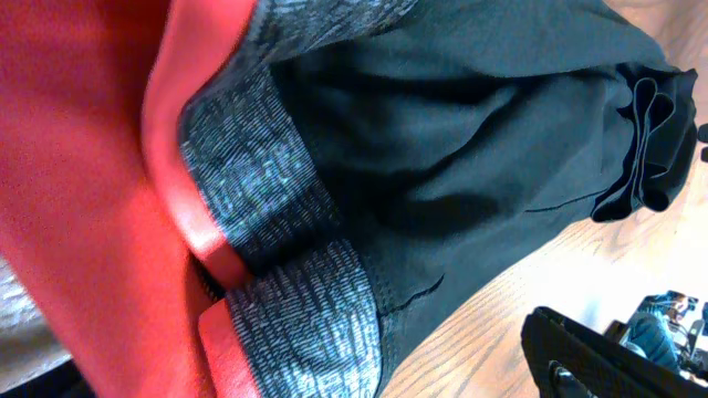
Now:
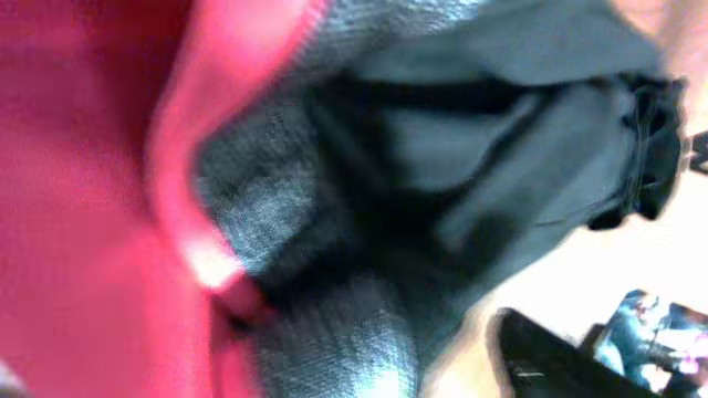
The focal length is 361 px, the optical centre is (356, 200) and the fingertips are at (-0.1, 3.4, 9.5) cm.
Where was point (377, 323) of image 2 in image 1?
[354, 280]
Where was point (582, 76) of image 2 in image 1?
[569, 68]
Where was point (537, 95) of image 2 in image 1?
[521, 86]
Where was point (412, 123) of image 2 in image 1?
[392, 109]
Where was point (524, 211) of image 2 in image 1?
[510, 197]
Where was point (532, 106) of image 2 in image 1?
[517, 96]
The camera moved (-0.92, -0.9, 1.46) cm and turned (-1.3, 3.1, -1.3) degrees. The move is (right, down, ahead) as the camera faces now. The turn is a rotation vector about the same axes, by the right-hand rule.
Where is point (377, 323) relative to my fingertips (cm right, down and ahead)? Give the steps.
In image 1: (354, 280)
Lens distortion: small
Without the rotation = (354, 280) rotated by (1.3, -3.1, 1.3) degrees = (333, 271)
Shift in y = 271 - 323 = -52 px
Pixels from centre = 271 - 200 = 71 px
Depth = (focal length * move down - pixels from centre * move ahead) / shift = (361 * (-0.9) - 71 * 1.46) / (-52) = (-324.9 - 103.66) / (-52) = -428.56 / (-52) = 8.2 cm
Right of the camera = (x - centre x) * depth / focal length = (377 - 356) * 8.2 / 361 = 0.5 cm
Down from the camera = (y - centre y) * depth / focal length = (323 - 200) * 8.2 / 361 = 2.8 cm
Offset = (right, down, depth) - fingertips = (0.5, 2.8, 8.2) - (-0.1, 3.4, 9.5) = (0.6, -0.6, -1.3) cm
Between the fingers? maybe
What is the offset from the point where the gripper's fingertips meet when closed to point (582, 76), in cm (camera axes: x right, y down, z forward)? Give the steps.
In image 1: (569, 68)
Lens distortion: small
Without the rotation = (569, 68) rotated by (1.3, -3.1, 1.3) degrees = (548, 67)
Shift in x = 548 - 582 = -34 px
Pixels from centre = 548 - 356 = 192 px
Depth = (focal length * move right - pixels from centre * move ahead) / shift = (361 * (-0.92) - 192 * 1.46) / (-34) = (-332.12 - 280.32) / (-34) = -612.44 / (-34) = 18.0 cm
Right of the camera = (x - centre x) * depth / focal length = (582 - 356) * 18.0 / 361 = 11.3 cm
Down from the camera = (y - centre y) * depth / focal length = (76 - 200) * 18.0 / 361 = -6.2 cm
Offset = (right, down, depth) - fingertips = (11.3, -6.2, 18.0) - (-0.1, 3.4, 9.5) = (11.4, -9.6, 8.5) cm
Between the fingers? no
